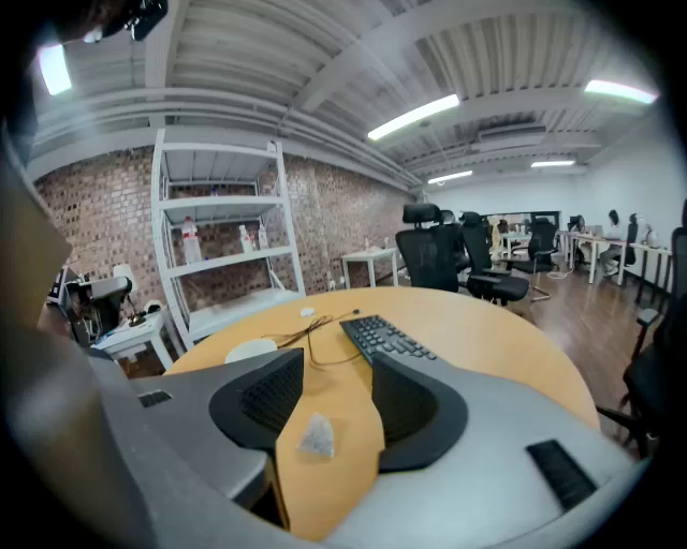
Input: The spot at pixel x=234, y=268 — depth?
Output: 146.1 centimetres
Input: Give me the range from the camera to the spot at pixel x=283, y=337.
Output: 44.8 centimetres
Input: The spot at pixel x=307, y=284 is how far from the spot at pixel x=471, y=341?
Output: 196.1 centimetres
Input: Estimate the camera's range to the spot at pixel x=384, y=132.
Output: 159.0 centimetres
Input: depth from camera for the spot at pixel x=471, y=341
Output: 29.2 centimetres
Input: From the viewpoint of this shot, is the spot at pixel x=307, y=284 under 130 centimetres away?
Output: no
